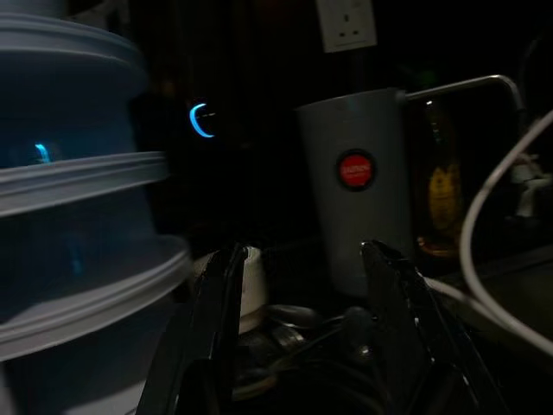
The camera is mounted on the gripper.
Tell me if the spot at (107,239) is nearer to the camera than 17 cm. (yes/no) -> No.
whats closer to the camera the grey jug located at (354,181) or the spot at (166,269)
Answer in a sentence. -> When the grey jug located at (354,181) and the spot at (166,269) are compared by distance to the camera, the closer is the spot at (166,269).
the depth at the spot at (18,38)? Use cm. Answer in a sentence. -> The range from the camera to the spot at (18,38) is 22.6 cm.
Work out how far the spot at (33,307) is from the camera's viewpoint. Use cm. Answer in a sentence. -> The depth of the spot at (33,307) is 26.6 cm.
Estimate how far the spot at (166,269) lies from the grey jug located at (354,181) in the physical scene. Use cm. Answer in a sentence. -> The direct distance between the grey jug located at (354,181) and the spot at (166,269) works out to 21.3 cm.
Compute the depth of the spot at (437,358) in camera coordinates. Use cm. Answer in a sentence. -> The spot at (437,358) is at a depth of 6.5 cm.
